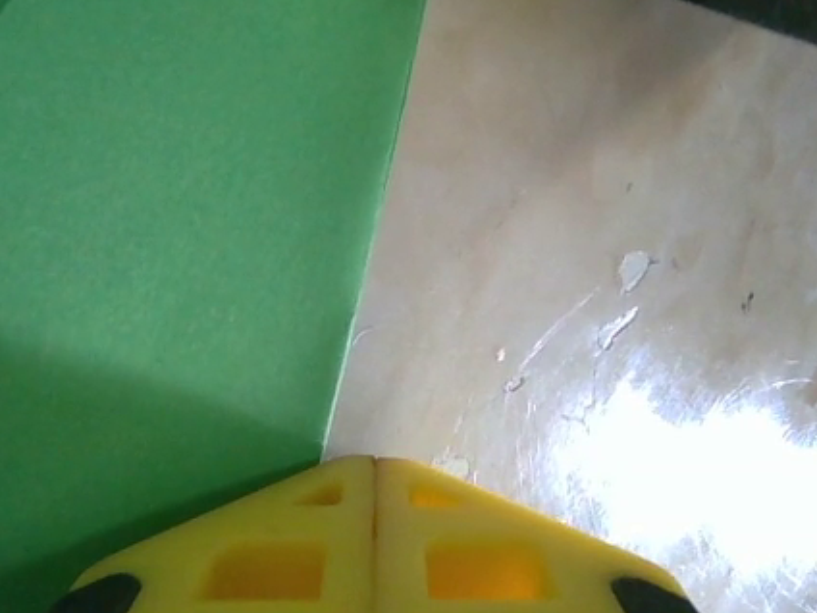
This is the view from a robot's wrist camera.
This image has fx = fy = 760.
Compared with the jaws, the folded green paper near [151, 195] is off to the left.
